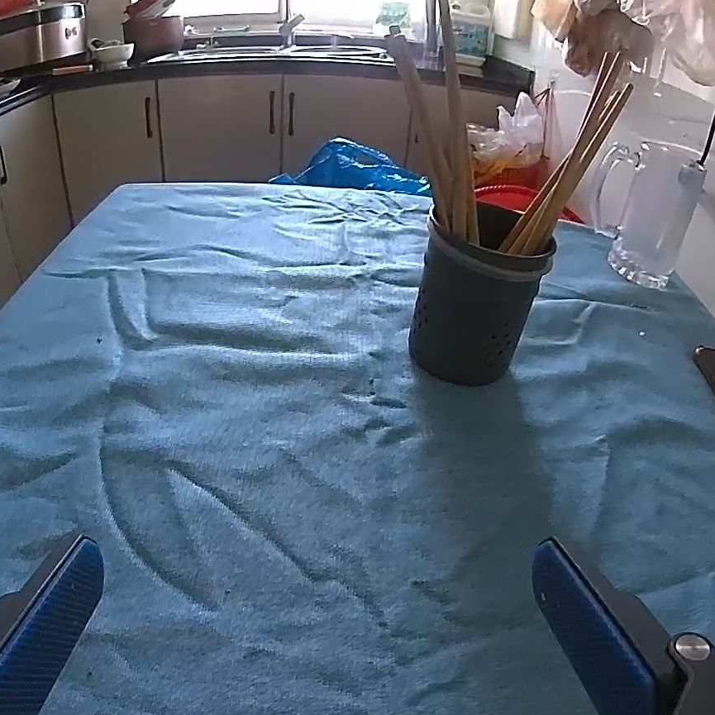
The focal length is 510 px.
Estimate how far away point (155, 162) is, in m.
1.39
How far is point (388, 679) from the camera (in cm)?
18.7
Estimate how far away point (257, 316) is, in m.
0.37
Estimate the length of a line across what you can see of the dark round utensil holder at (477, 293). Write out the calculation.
Physical size ≈ 7.0 cm
Edge pixels: (420, 281), (530, 308)
Size in pixels = sqrt((530 - 420)^2 + (308 - 281)^2) = 113 px
